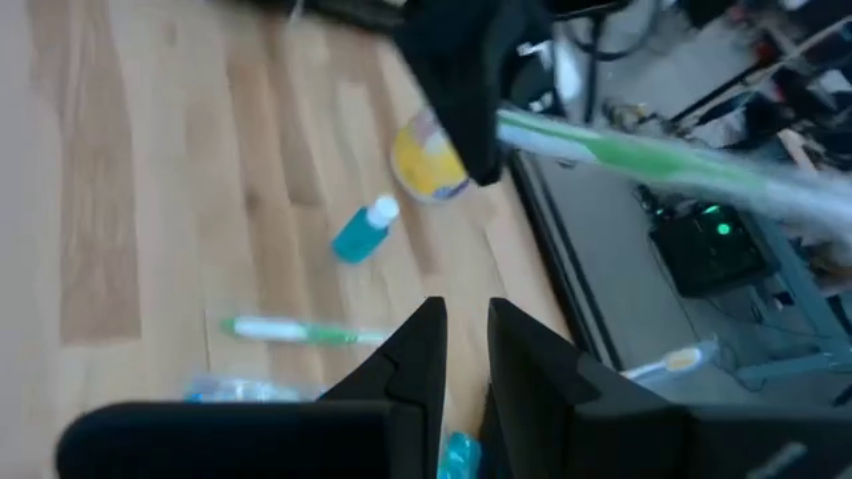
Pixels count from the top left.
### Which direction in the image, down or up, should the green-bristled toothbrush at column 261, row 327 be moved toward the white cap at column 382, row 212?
Up.

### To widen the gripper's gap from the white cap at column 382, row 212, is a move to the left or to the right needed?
Right.

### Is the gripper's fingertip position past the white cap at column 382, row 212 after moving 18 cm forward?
Nope.

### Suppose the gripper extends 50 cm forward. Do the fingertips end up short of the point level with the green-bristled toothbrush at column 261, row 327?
Nope.

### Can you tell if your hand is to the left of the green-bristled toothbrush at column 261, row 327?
Nope.

